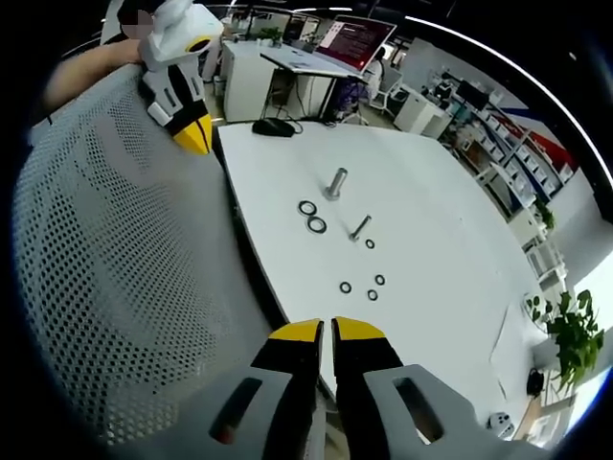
Compared with the surface at x=302, y=222, is the surface at x=261, y=96 farther from the camera?
A: Yes B: No
A: Yes

What's the camera depth reading for the surface at x=308, y=232?
A: 33.1 cm B: 20.4 cm C: 53.9 cm
A: 33.1 cm

From where this photo was taken, how far away is the thin stud at x=360, y=227?
A: 32.9 cm B: 132.9 cm C: 66.1 cm
A: 32.9 cm

Need to know how much deeper the surface at x=238, y=167 is than the surface at x=421, y=311.
A: 3.3 cm B: 6.8 cm
B: 6.8 cm

From where this photo was taken, how far away is the surface at x=282, y=129?
A: 24.9 cm B: 46.9 cm
B: 46.9 cm

From this vantage point, how far off is the surface at x=337, y=147?
A: 52.7 cm B: 163.7 cm C: 29.9 cm D: 92.8 cm
A: 52.7 cm

Let me check the distance from the surface at x=421, y=311 to the thin stud at x=360, y=227.
A: 33.8 cm B: 18.8 cm C: 60.6 cm
B: 18.8 cm

